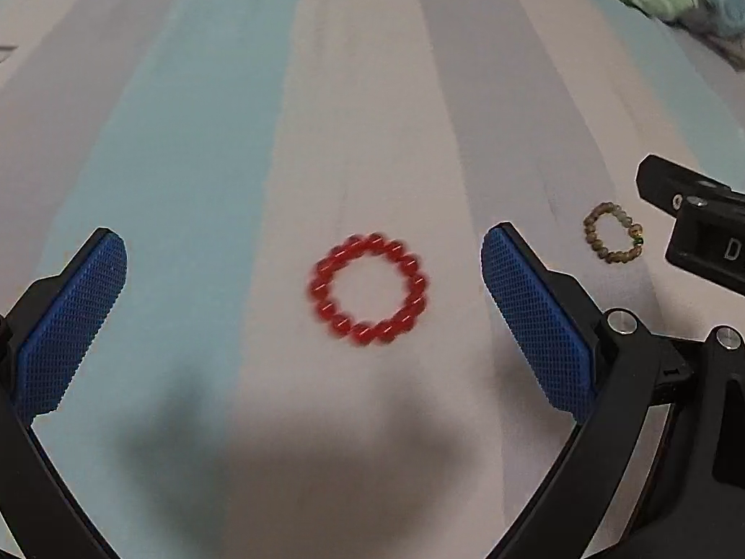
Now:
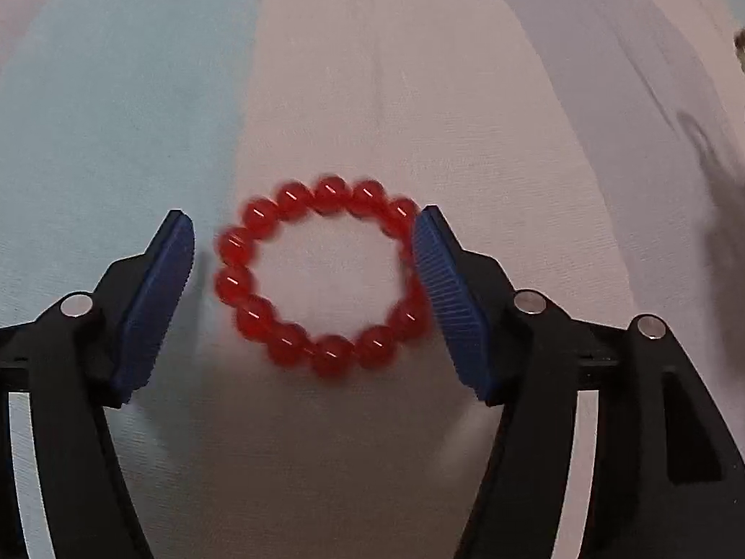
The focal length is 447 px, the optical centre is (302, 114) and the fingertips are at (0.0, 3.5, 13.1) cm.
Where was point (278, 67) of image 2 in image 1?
[291, 173]
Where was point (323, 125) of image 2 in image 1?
[315, 216]
